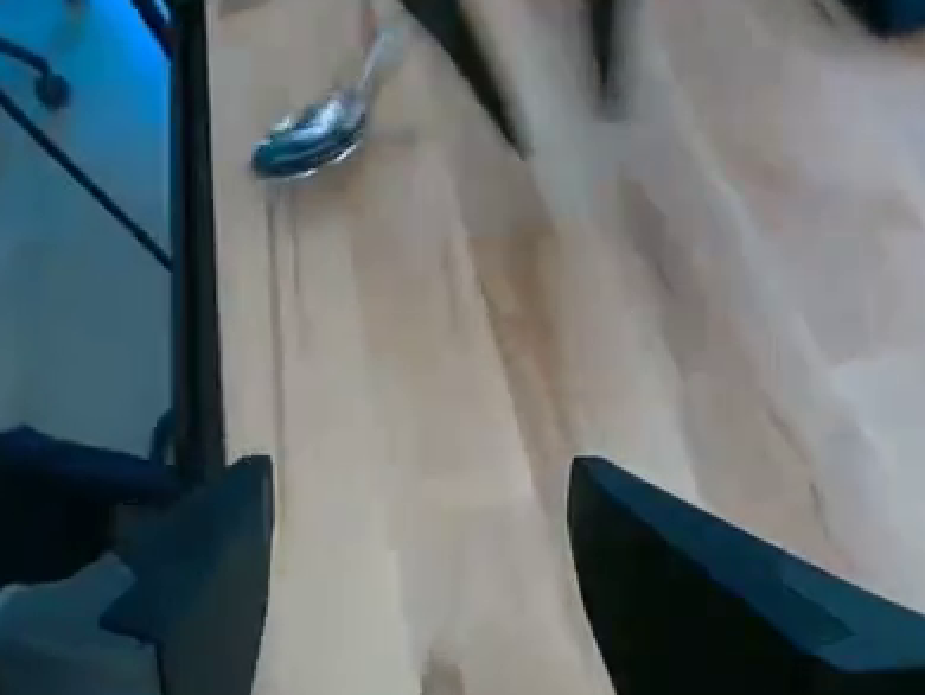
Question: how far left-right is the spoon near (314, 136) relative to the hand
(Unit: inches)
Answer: Left by 1.2 inches

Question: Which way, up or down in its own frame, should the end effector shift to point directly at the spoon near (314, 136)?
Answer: Up

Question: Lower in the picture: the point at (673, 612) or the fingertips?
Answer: The point at (673, 612)

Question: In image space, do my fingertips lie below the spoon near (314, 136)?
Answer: Yes

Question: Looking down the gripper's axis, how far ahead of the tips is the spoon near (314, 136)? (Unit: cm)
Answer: 22.9 centimeters

